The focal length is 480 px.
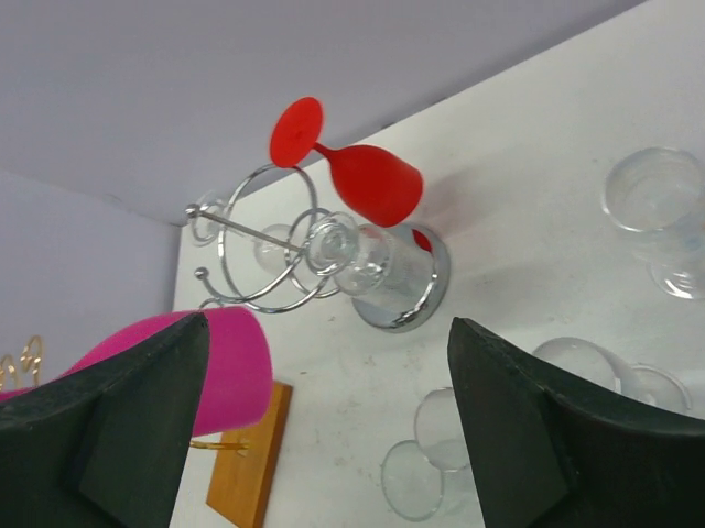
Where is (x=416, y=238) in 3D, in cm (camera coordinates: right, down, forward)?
(8.3, -3.3, 62.3)

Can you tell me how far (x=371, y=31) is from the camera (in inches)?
22.49

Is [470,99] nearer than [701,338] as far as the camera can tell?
No

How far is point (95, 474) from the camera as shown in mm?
80

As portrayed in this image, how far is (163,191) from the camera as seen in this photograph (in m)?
0.930

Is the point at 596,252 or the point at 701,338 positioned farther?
the point at 596,252

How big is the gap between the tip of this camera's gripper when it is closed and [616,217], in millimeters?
248

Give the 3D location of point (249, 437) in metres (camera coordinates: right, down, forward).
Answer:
(-0.156, 0.263, 0.719)

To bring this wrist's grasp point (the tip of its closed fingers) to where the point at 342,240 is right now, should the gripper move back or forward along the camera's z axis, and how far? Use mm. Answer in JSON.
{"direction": "forward", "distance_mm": 243}

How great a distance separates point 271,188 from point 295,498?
0.522 m

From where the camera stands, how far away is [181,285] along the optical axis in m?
1.001

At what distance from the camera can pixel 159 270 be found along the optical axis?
3.324 feet

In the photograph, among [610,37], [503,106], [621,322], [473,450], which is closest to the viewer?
[473,450]

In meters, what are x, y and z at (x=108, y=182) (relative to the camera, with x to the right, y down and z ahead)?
(-0.462, -0.155, 0.886)

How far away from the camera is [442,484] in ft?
1.350

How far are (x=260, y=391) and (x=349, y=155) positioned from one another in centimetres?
29.9

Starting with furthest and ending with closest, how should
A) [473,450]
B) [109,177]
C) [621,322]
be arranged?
[109,177] > [621,322] > [473,450]

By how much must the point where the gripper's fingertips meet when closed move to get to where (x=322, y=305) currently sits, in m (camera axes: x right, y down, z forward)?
(-0.038, 0.044, 0.571)

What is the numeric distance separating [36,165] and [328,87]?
0.552 meters

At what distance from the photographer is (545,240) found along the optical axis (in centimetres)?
52.7

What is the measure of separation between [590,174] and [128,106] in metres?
0.624

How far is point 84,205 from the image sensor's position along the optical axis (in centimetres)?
91.5

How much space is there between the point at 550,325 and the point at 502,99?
293 mm

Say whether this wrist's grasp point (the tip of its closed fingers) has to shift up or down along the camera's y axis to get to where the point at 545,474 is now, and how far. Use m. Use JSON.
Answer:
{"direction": "down", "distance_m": 0.020}

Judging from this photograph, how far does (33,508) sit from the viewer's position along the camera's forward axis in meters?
0.064

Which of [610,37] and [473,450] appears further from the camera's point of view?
[610,37]

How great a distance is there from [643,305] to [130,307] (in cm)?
87.4
